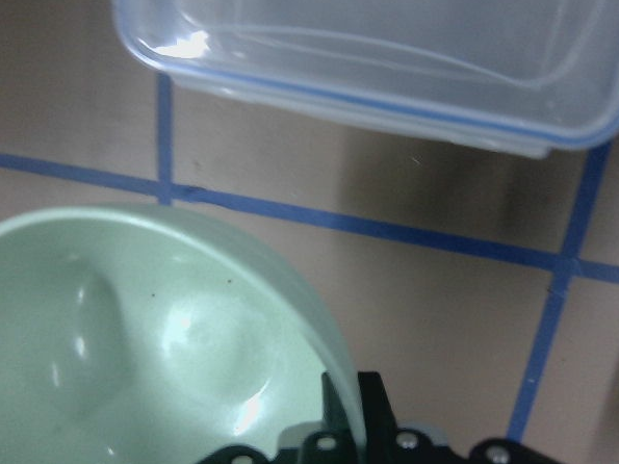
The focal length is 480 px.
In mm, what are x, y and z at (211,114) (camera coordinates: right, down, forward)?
(-57, -69, 284)

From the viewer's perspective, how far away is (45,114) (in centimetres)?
30.7

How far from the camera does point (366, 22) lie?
0.252 metres

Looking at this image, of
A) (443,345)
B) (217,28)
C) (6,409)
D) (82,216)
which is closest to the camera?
(82,216)

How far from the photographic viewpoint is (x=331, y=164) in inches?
10.92

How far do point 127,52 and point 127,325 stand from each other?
175mm

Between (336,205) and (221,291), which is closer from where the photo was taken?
(221,291)

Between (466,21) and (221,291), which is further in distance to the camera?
(466,21)

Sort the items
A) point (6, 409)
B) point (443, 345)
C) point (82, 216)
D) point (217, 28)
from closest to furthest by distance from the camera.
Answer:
point (82, 216), point (6, 409), point (217, 28), point (443, 345)

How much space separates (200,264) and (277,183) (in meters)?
0.119

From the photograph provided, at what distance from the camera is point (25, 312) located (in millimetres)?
166

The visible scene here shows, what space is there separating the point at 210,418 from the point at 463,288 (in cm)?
16.2

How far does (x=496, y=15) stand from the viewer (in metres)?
0.238

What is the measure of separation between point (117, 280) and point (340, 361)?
0.096 metres

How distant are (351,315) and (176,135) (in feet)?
0.502

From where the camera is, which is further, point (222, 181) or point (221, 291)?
point (222, 181)

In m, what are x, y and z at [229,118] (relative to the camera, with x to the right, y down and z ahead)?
(-0.047, -0.067, 0.282)

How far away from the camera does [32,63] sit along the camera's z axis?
299 millimetres

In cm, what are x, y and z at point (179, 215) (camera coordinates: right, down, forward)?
(-4.1, -0.5, 15.3)

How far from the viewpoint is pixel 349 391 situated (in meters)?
0.125

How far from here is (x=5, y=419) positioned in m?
0.163

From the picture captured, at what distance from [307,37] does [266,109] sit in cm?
4.5

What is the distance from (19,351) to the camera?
167 millimetres
